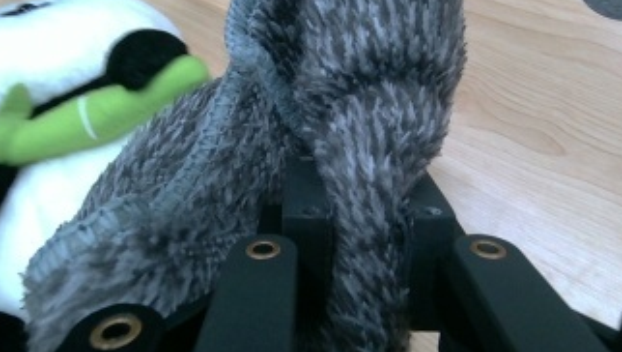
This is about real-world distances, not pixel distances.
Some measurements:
Input: I'm wondering how far the point at (588, 312) is from the point at (325, 244). Answer in a sentence.
Output: The distance separating the point at (325, 244) and the point at (588, 312) is roughly 16.3 cm.
Input: does the point at (56, 99) exceed 40 cm in distance from the camera
Output: nope
Input: Does the point at (255, 188) or the point at (588, 312) sit farther from the camera? Answer in a sentence.
Output: Checking the point at (255, 188) against the point at (588, 312), the farther from the camera turns out to be the point at (588, 312).
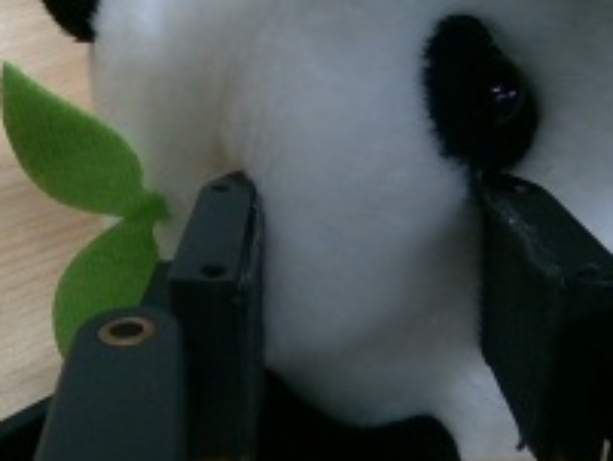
Input: I'm wondering how far the point at (324, 62) is from the point at (584, 343). Answer in a sentence.
Output: The distance separating the point at (584, 343) and the point at (324, 62) is roughly 4.6 cm.
Input: does the point at (321, 199) exceed 12 cm in distance from the camera
Output: nope
